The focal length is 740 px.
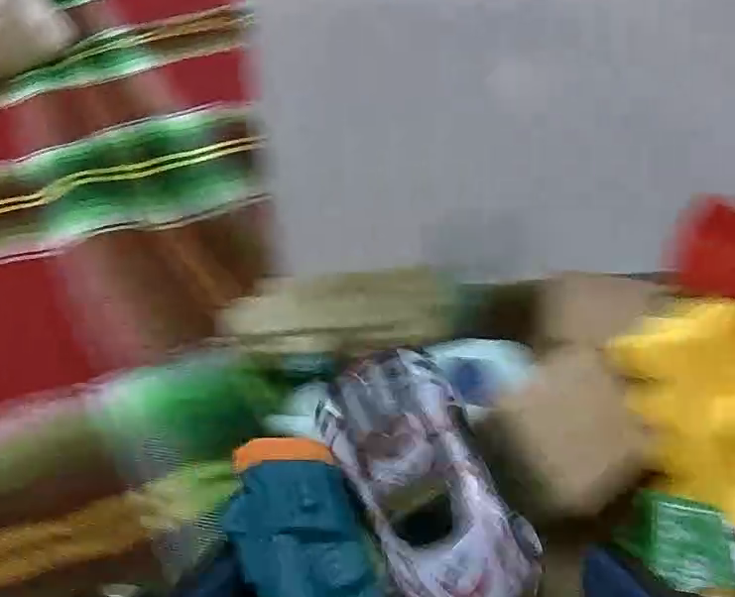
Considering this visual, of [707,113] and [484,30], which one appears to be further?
[707,113]

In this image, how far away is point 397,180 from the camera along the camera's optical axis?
19.9 centimetres

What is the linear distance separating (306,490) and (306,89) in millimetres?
98

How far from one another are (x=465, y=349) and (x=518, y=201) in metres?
0.049

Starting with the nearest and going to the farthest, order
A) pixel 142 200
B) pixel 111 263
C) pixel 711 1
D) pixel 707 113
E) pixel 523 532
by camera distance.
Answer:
pixel 523 532 < pixel 711 1 < pixel 707 113 < pixel 111 263 < pixel 142 200

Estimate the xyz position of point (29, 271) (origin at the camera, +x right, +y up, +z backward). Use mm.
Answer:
(-117, 12, -237)

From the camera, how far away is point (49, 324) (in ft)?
0.702

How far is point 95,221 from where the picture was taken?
261 millimetres

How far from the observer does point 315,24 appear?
16.8 cm

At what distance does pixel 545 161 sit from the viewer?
7.88 inches

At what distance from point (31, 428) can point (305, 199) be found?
3.81 inches

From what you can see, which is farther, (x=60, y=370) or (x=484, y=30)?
(x=60, y=370)

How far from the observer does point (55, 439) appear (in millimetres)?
178

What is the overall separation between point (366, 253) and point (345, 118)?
44 millimetres

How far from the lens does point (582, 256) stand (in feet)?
0.742

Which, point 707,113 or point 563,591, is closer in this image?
point 563,591

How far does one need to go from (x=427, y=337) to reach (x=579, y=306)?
0.136 ft

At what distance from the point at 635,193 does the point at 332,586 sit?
148 millimetres

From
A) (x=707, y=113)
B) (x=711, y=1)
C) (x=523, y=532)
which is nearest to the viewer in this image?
(x=523, y=532)

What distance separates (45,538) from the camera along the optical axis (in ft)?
0.506

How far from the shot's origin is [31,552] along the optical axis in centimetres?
15.1

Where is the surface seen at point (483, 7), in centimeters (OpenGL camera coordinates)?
(2.7, 7.1, -16.7)

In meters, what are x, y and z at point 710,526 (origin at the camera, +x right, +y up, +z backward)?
(0.072, -0.046, -0.137)
